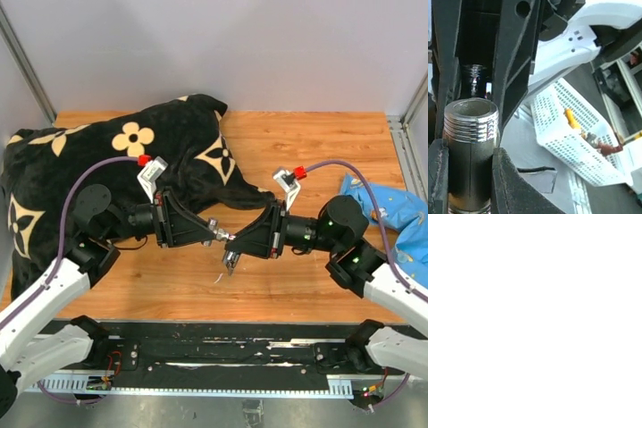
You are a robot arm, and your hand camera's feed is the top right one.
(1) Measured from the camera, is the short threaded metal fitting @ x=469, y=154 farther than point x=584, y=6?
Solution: no
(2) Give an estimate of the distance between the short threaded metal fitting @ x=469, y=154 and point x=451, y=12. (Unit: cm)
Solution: 9.5 cm
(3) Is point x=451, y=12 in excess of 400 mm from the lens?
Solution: no
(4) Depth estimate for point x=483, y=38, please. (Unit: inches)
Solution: 8.3 in
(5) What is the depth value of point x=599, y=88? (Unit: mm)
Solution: 5084 mm
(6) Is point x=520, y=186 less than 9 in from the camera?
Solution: yes
